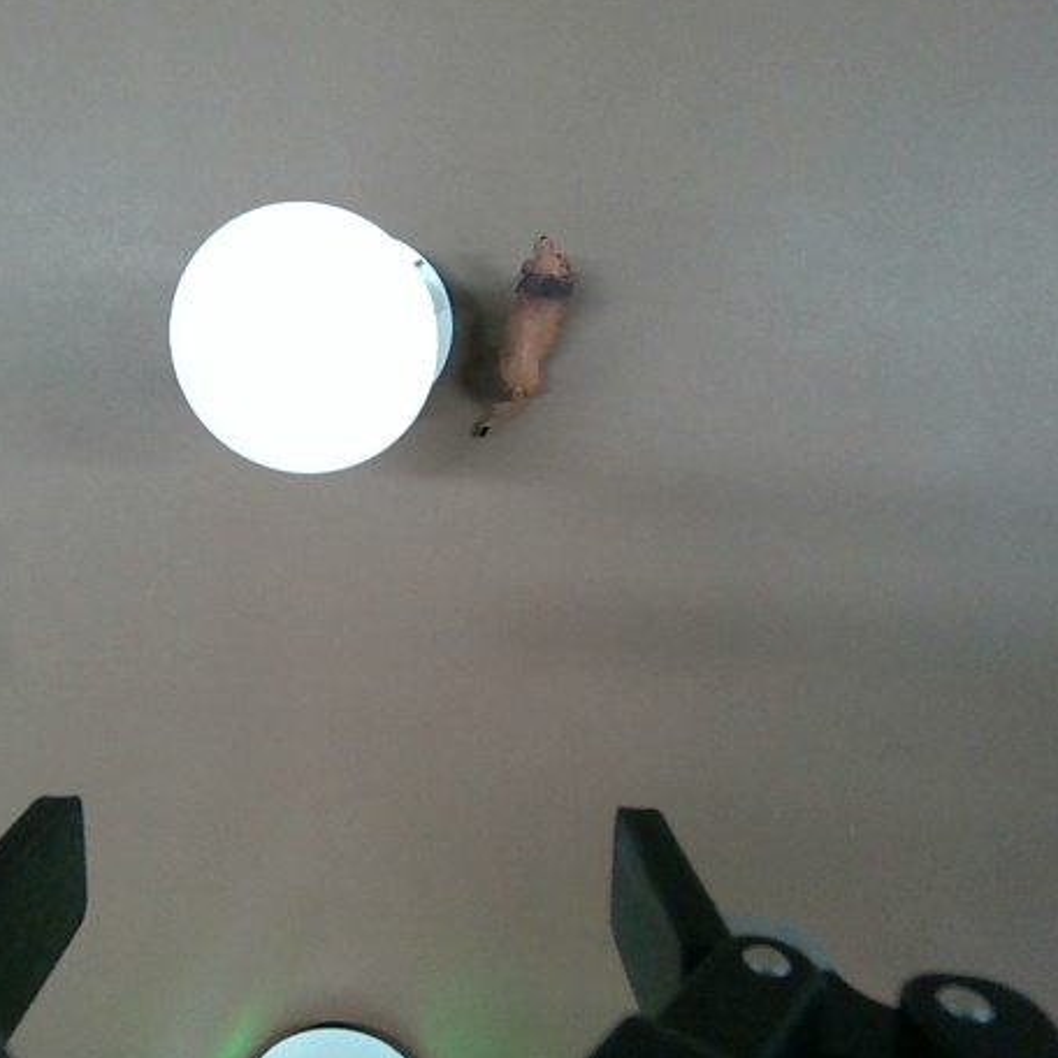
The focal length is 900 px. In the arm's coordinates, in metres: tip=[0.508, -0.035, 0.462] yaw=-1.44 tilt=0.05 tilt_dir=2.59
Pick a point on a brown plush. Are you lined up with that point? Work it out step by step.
Brown plush: pixel (546, 281)
Going straight down, the gripper lands at: (412, 524)
Offset right in the picture ≈ 0.083 m
Offset up in the picture ≈ 0.151 m
Picture right, in the arm's axes = (cos(yaw), sin(yaw)) = (cos(-1.44), sin(-1.44)) = (0.130, -0.991)
Picture up, in the arm's axes = (-sin(yaw), cos(yaw)) = (0.991, 0.130)
Move = offset right × picture right + offset up × picture up = 0.083 × (0.130, -0.991) + 0.151 × (0.991, 0.130) = (0.160, -0.063) m
New position = tip + move = (0.508, -0.035) + (0.160, -0.063) = (0.668, -0.098) m
Length of the move = √(0.160² + (-0.063)²) = 0.172 m
Lined up (within 0.02 m)? 0.172 ≥ 0.02, so no
